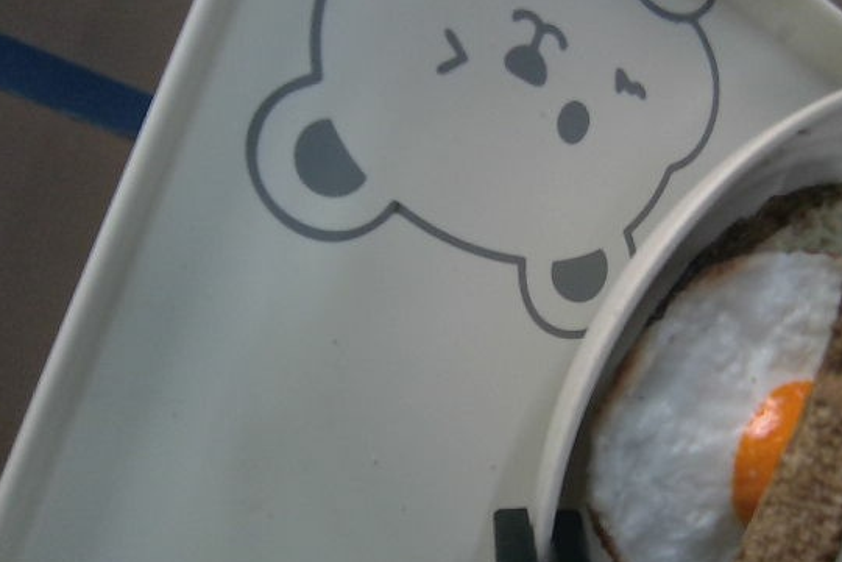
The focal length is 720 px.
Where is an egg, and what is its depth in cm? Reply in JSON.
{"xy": [708, 397], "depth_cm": 16.6}
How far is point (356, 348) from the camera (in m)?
0.17
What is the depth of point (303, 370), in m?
0.17
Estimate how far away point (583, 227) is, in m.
0.19
